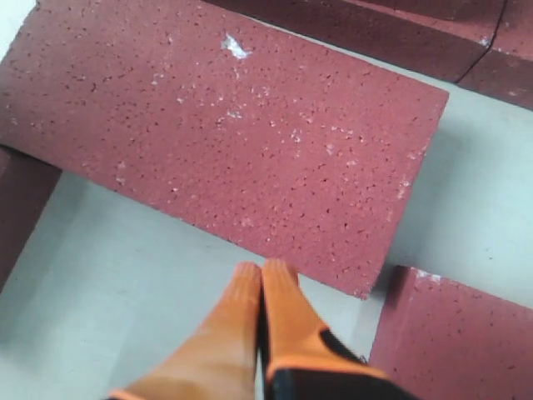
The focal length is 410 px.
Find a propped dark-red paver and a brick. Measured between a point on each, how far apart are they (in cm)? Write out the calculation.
Propped dark-red paver: pixel (502, 75), depth ≈ 23.6 cm
Brick: pixel (281, 143), depth ≈ 21.8 cm
Offset in the image plane ≈ 13.3 cm
Depth offset = 23.6 − 21.8 = 1.8 cm
Total distance = √(offset in the image plane² + depth offset²) = √(13.3² + 1.8²) = 13.4 cm
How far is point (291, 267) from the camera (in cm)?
20.7
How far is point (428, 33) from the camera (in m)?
0.226
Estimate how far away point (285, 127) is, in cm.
21.9
